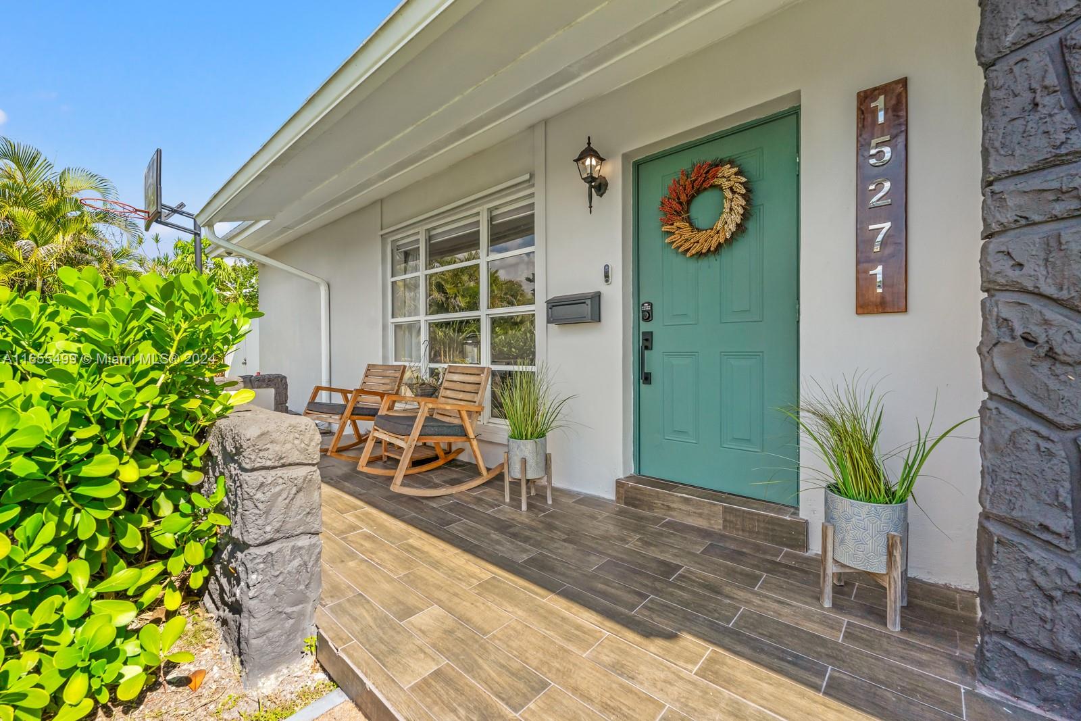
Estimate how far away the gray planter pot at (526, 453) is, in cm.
277.9
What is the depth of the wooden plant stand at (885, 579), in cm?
151.1
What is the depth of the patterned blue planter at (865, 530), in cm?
157.4
